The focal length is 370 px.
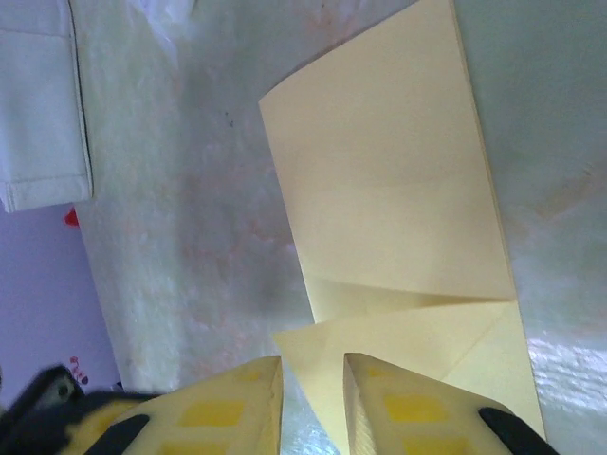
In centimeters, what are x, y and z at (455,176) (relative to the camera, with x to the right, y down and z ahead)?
(5.0, -1.7, 12.3)

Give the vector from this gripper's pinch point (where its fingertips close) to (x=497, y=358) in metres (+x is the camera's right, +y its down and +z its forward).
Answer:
(0.064, 0.008, 0.033)

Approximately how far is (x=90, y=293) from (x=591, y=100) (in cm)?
74.5

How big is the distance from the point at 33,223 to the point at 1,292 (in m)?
0.12

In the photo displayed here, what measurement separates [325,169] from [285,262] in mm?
62

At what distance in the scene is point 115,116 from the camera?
355mm

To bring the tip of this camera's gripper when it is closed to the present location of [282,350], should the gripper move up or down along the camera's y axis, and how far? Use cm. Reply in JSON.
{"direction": "down", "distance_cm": 3.7}

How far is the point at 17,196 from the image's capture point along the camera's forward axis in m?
0.42

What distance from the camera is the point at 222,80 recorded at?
0.688 feet

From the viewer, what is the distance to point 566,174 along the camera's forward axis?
0.10m

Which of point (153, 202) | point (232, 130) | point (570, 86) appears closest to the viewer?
point (570, 86)

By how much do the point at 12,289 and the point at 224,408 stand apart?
695mm

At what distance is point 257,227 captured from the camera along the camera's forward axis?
215 millimetres

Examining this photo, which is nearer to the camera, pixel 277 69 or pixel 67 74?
pixel 277 69

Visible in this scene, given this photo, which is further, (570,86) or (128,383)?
(128,383)

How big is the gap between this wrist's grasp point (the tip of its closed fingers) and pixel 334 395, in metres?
0.12

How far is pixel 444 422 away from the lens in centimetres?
6.1

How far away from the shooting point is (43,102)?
1.296 ft

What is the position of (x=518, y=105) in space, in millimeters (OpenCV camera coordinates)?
(61, -35, 105)

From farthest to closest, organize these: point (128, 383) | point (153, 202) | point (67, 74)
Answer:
point (128, 383), point (67, 74), point (153, 202)

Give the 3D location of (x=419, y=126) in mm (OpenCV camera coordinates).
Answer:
(39, -35, 128)

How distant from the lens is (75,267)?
645 mm

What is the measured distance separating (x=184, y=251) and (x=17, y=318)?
19.14 inches

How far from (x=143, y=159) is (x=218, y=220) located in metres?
0.13

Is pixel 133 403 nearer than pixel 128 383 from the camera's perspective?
Yes

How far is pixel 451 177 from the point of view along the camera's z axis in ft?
0.41

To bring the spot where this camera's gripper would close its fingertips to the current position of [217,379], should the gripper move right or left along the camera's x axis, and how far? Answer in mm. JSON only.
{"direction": "left", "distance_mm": 20}
